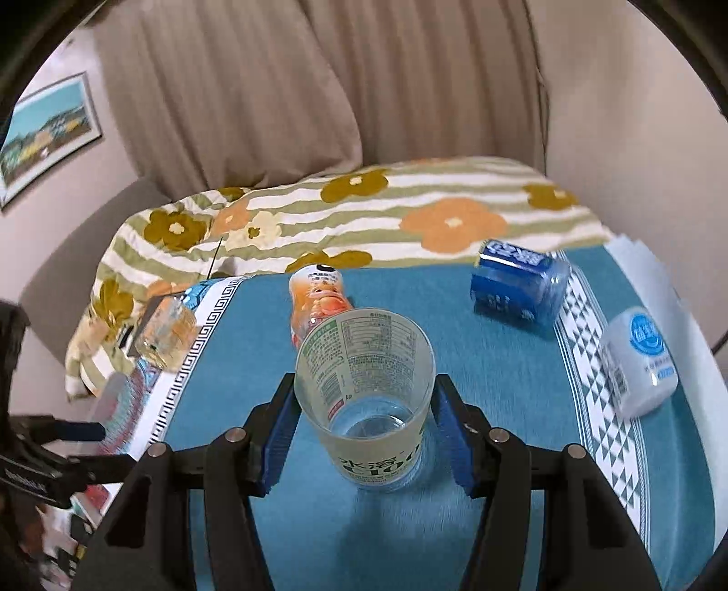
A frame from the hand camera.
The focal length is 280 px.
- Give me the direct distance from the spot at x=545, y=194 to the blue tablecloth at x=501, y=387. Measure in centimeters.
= 83.9
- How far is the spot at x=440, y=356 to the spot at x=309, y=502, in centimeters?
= 16.3
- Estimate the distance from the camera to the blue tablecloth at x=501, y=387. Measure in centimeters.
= 20.2
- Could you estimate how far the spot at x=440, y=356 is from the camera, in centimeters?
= 23.7
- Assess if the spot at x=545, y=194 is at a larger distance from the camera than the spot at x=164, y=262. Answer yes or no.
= No.
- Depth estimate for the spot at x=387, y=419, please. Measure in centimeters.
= 16.2
